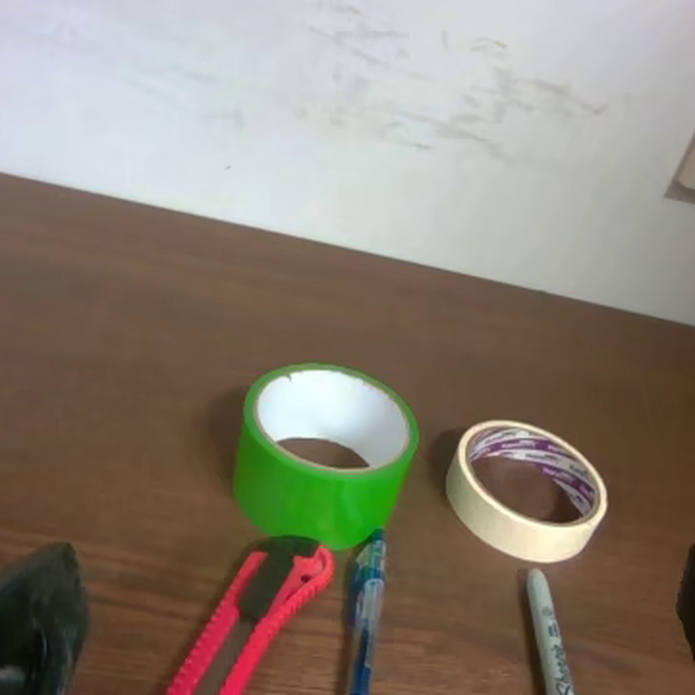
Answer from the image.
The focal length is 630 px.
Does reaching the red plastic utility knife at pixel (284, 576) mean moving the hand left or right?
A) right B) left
B
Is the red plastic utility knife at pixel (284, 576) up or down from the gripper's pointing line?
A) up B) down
B
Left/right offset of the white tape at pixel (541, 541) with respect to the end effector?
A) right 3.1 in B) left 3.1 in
A
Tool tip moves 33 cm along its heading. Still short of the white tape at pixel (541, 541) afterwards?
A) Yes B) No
B
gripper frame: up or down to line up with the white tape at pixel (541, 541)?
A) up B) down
B
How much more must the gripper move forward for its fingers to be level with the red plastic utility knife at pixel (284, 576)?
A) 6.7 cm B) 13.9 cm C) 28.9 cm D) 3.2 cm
B
